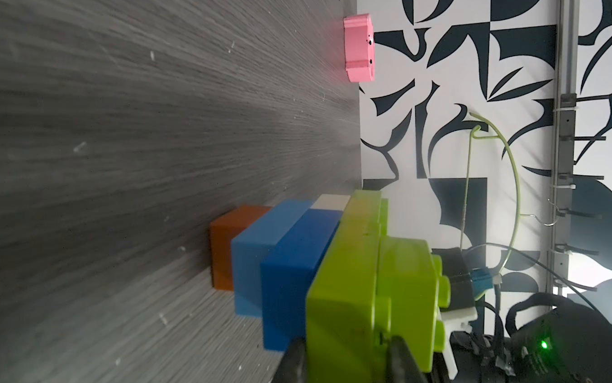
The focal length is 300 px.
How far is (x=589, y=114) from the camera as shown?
575 millimetres

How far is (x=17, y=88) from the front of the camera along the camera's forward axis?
79 mm

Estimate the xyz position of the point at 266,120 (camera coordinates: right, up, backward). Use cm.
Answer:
(-2.5, 4.5, -20.8)

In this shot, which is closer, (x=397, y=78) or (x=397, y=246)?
(x=397, y=246)

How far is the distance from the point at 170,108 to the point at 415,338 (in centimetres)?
11.8

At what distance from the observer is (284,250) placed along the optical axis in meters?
0.12

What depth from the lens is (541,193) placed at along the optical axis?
0.63 metres

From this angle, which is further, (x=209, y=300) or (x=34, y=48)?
(x=209, y=300)

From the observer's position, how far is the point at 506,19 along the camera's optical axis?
60.7 centimetres

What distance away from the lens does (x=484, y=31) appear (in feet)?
2.04

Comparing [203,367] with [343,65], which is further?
[343,65]

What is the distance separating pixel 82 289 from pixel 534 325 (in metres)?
0.29

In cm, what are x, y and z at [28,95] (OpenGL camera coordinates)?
(-6.6, 2.2, -8.1)

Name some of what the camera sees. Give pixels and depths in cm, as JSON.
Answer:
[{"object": "pink pig-faced toy", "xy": [358, 48], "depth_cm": 49.2}]

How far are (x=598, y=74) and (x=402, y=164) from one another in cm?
43.9

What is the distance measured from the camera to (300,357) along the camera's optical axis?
8.5 centimetres

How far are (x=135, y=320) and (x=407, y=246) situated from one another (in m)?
0.10

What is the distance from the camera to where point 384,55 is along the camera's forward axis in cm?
69.2
